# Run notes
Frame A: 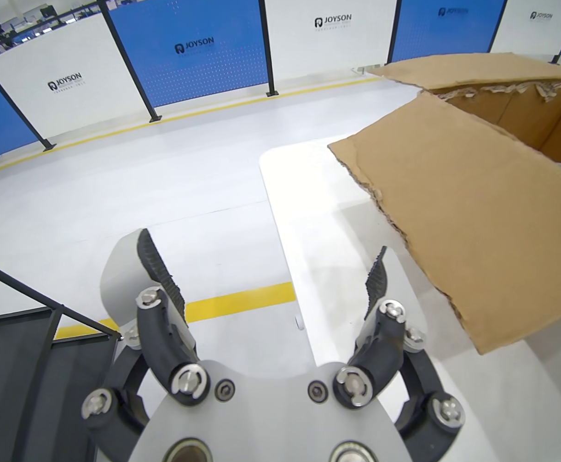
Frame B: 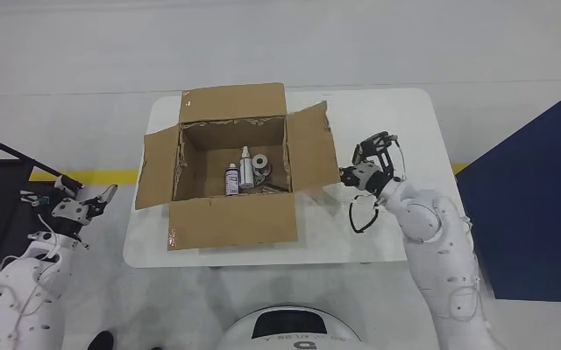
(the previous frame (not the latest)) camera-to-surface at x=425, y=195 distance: 0.2 meters.
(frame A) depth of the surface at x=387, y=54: 2.6 meters.
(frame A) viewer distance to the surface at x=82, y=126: 2.4 meters.
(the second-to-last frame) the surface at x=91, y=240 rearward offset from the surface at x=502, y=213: 1.2 meters.
